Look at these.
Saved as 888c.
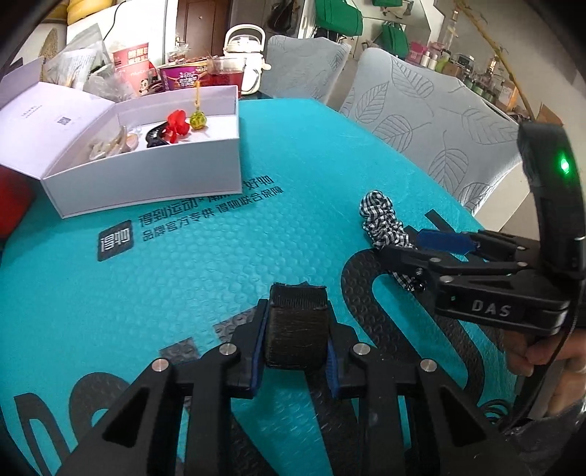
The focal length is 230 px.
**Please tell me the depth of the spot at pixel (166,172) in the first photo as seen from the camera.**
Approx. 16.6 centimeters

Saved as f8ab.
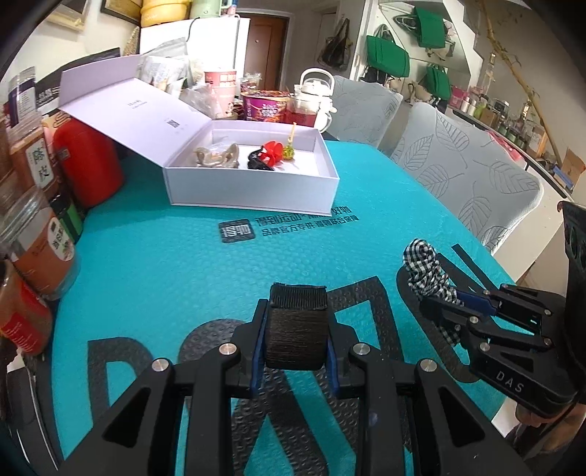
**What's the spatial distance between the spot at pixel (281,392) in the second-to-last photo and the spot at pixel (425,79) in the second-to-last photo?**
Approx. 61.9 centimeters

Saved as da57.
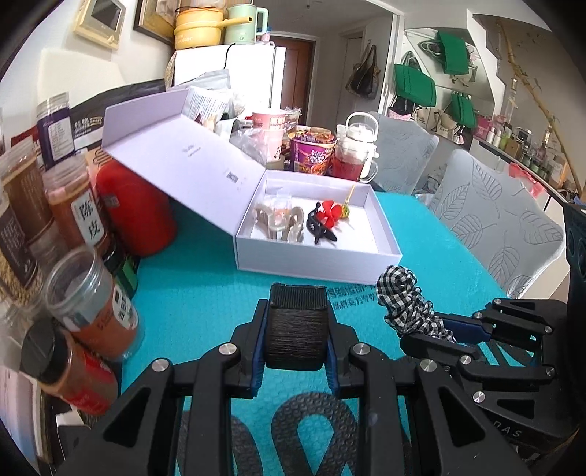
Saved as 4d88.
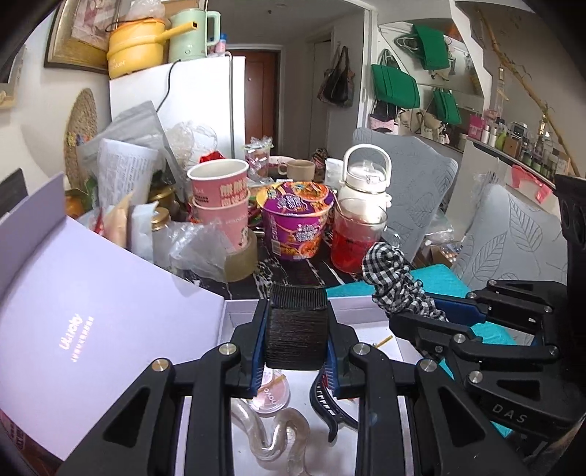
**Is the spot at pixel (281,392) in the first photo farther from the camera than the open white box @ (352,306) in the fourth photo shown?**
No

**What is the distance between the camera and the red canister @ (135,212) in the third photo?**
Approx. 25.8 centimeters

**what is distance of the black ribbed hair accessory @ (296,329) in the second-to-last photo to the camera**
Approx. 8.5 centimeters

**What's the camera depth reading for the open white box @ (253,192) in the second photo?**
Approx. 27.1 centimeters

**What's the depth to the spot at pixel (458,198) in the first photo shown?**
Approx. 35.2 centimeters

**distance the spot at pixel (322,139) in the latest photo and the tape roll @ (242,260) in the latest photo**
Approx. 242.2 centimeters

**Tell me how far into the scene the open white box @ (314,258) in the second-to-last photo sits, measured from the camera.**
Approx. 28.5 centimeters

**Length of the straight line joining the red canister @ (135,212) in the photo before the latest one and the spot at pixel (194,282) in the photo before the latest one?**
Approx. 13.3 centimeters

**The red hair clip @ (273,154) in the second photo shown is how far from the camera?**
Approx. 36.2 centimeters

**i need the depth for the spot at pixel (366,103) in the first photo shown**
Approx. 43.4 centimeters

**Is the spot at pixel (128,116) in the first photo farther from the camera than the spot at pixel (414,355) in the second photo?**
Yes

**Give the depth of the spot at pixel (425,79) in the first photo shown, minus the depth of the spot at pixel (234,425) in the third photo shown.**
18.9 centimeters

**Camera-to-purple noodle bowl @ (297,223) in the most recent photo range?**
Approx. 35.0 centimeters

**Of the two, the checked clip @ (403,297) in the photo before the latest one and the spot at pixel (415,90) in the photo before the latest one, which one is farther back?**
The spot at pixel (415,90) in the photo before the latest one

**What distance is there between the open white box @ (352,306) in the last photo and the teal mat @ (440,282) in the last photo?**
Approx. 20.7 centimeters

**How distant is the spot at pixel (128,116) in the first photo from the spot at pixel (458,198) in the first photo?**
Approx. 63.2 centimeters

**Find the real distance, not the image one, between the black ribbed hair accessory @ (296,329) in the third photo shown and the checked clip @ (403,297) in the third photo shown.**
Approx. 8.3 centimeters

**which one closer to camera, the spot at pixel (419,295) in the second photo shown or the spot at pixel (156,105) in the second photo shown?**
The spot at pixel (419,295) in the second photo shown

